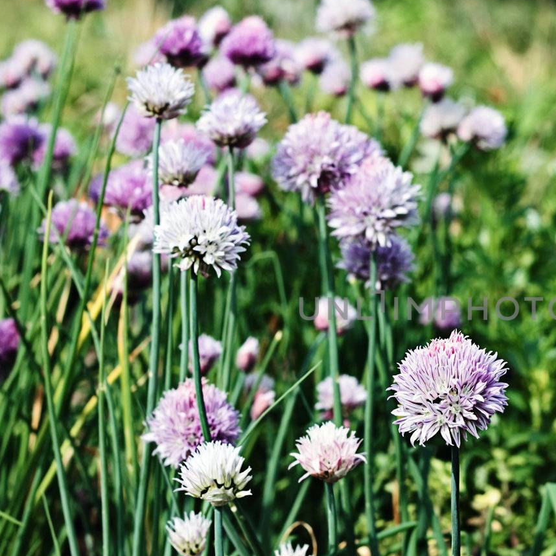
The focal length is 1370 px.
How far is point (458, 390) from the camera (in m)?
0.39
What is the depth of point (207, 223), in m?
0.41
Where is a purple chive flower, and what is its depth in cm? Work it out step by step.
Pixel: (448, 390)
Edge pixels: (395, 421), (505, 361)
Size in pixels = √((505 - 395)² + (421 - 361)²) = 125 px
True size ≈ 3.6 cm
Distance from the camera = focal length · true size / size in pixels = 1370 · 3.6 / 125 = 39.5 cm
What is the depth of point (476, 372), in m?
0.39
